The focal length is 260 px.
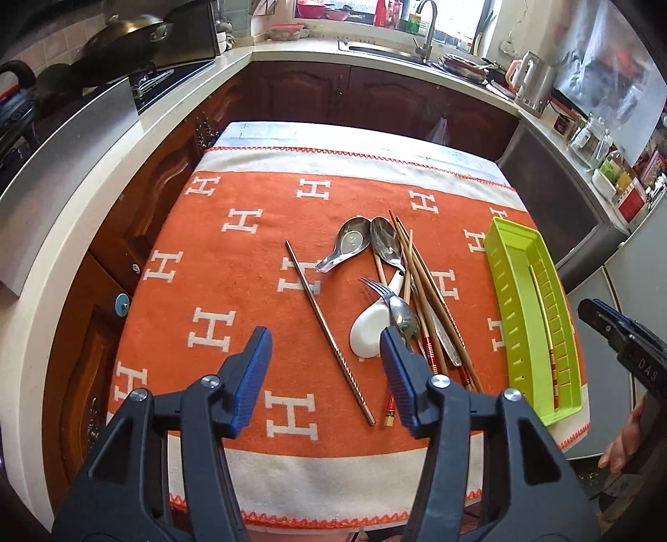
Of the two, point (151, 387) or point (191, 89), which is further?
point (191, 89)

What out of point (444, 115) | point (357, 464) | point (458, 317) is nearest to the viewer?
point (357, 464)

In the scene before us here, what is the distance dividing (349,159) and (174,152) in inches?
13.35

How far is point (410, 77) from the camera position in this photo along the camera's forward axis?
0.71 m

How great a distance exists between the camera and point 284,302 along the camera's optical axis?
0.27m

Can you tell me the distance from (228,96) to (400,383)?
2.620 ft

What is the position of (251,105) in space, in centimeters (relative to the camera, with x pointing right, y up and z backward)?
(-28.1, 58.6, -80.5)

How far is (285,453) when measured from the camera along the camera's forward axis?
180 millimetres

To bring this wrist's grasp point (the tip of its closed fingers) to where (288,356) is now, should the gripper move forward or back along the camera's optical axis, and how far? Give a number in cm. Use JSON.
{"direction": "forward", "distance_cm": 10.4}

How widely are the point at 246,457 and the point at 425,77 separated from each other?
1.08 meters

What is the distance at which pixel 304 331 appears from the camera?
251 mm

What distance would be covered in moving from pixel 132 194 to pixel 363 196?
1.185 ft

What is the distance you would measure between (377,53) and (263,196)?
3.151 ft

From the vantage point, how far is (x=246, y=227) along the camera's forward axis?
12.48 inches

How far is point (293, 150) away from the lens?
0.42 m

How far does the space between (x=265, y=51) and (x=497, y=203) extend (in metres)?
0.84

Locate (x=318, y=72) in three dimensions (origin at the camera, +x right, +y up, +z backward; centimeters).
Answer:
(-2.7, 65.8, -71.4)

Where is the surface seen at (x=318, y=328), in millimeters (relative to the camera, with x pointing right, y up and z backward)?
(-8, -67, -255)

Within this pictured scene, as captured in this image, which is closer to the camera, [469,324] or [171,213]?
[469,324]

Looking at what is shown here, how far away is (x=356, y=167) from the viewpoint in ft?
1.35

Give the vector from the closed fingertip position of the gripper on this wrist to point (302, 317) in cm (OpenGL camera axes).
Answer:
(-2.5, -2.2, -12.9)

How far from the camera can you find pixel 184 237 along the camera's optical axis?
29.7cm

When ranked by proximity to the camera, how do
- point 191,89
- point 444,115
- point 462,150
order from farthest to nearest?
point 462,150, point 444,115, point 191,89

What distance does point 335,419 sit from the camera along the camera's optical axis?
0.20m

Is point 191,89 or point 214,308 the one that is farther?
point 191,89

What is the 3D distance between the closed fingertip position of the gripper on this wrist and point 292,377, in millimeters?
123

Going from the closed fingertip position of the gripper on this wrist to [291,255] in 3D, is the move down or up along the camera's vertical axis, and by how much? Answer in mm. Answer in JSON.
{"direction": "up", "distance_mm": 43}
